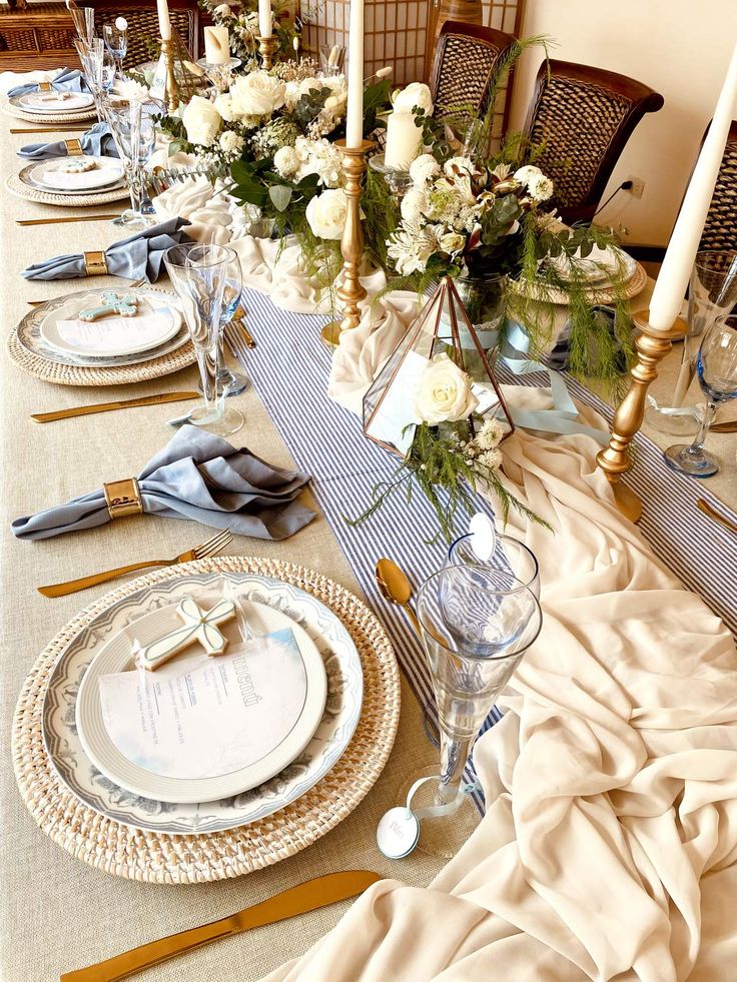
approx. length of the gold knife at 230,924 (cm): 23.8
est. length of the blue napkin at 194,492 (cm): 29.7
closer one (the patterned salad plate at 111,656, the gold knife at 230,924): gold knife
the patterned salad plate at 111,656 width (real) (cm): 26.1
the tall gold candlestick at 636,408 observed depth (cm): 116.6
